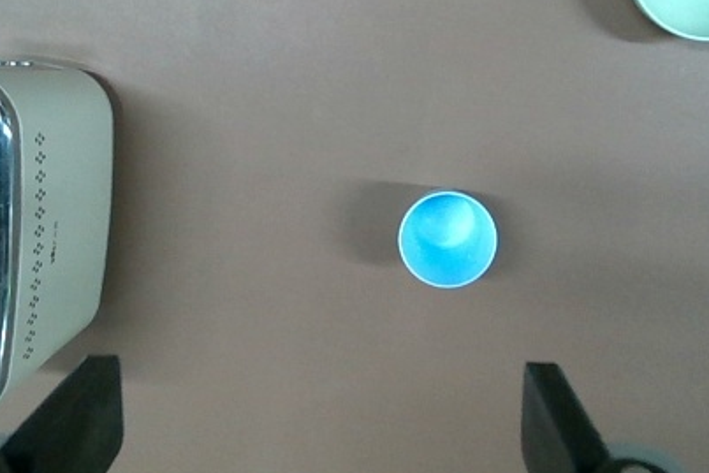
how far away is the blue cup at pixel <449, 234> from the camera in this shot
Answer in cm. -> 60.3 cm
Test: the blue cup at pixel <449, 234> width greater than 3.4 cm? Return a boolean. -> true
